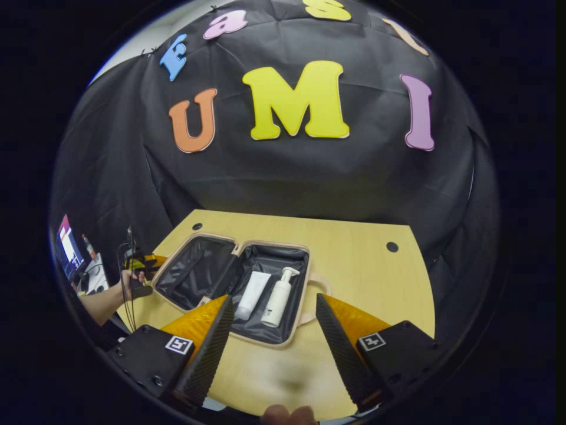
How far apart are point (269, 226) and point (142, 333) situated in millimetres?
708

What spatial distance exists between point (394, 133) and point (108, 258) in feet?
5.43

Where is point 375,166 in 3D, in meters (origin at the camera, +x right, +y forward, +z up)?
(0.337, 0.633, 0.194)

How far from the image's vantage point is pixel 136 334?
0.06 meters

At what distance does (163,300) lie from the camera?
1.470ft

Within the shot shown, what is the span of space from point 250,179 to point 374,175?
477 mm

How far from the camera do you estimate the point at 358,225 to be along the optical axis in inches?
28.29

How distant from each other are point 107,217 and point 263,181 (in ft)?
2.95

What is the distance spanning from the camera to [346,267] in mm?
549

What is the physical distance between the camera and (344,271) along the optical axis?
1.753 feet

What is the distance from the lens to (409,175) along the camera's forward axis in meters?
0.61

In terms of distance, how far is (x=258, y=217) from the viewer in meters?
0.83

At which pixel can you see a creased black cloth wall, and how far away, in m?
(308,177), 0.710 m

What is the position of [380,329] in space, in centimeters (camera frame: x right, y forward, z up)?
(5.9, 8.2, -7.4)

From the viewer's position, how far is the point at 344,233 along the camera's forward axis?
68.9cm

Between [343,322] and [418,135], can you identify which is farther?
[418,135]

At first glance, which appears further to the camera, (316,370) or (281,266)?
(281,266)

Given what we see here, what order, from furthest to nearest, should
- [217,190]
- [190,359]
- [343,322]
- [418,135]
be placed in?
[217,190], [418,135], [343,322], [190,359]

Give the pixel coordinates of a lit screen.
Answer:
(67, 247)

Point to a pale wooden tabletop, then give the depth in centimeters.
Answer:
[368, 266], 53.8 centimeters
